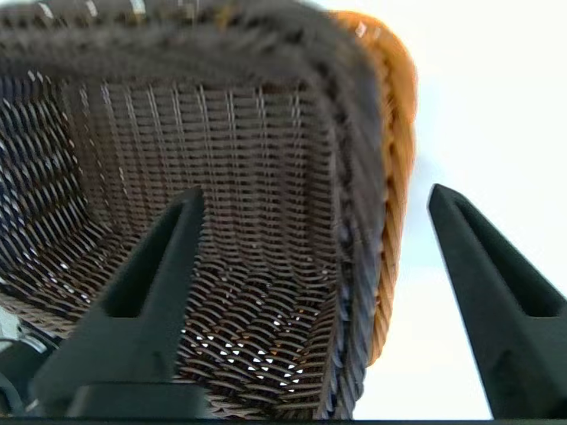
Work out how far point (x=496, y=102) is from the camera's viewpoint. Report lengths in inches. Around 14.0 inches.
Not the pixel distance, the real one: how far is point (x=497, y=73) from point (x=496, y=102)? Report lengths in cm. I get 2.6 centimetres.
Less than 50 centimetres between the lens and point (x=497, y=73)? Yes.
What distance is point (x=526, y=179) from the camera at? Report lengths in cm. Close to 36.3 centimetres.
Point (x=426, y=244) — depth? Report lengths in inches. I'd estimate 16.6 inches.
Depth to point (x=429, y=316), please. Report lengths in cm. Looks like 44.4 centimetres.
